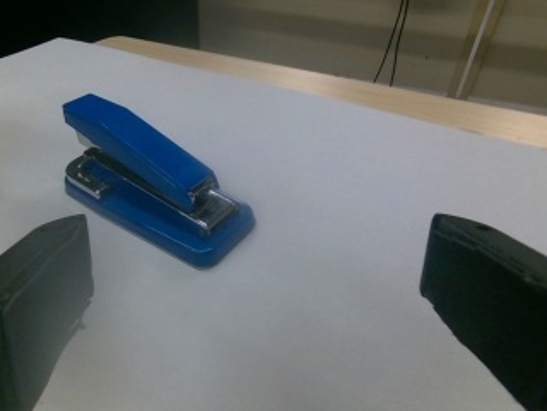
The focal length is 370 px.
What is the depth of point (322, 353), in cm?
15.5
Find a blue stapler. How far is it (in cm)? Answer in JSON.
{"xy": [137, 178], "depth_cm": 22.0}
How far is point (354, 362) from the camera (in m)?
0.151
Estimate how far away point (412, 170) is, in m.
0.248
